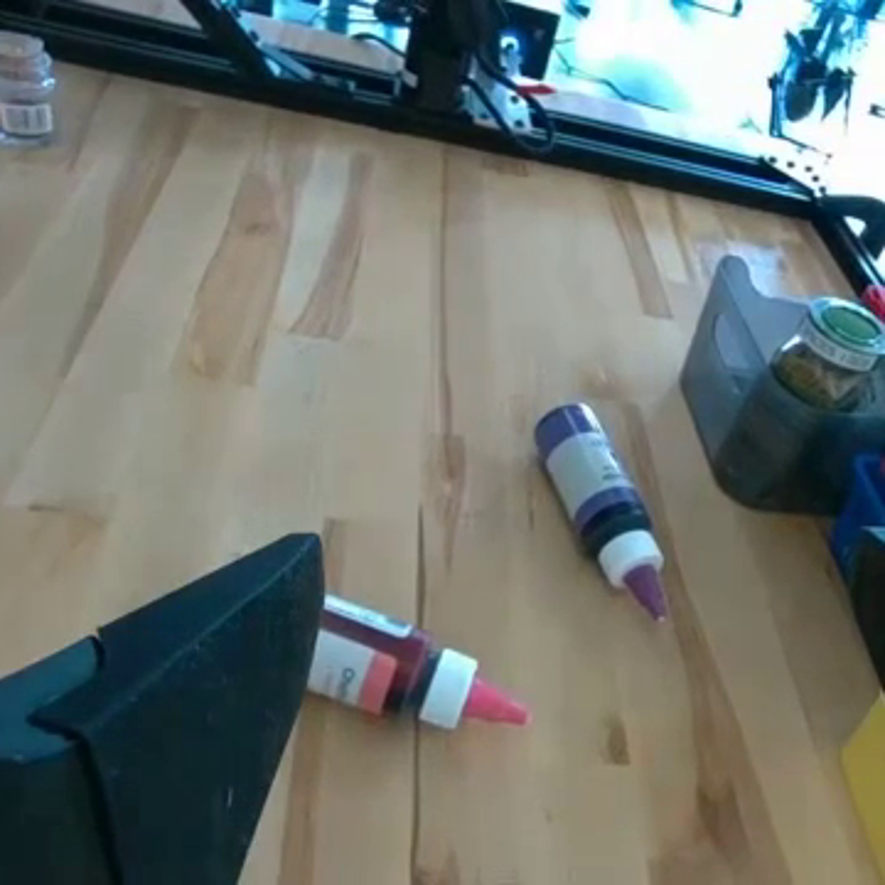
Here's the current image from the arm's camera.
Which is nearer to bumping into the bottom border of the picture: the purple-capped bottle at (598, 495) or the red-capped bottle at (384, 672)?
The red-capped bottle.
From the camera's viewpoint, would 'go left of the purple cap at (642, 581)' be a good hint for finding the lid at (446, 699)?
Yes.
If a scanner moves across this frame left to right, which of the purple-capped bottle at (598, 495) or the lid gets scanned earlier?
The lid.
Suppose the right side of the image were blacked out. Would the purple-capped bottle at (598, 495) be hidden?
Yes.
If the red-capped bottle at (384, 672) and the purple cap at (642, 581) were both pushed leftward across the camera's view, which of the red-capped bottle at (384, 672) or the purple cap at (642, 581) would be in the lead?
The red-capped bottle.
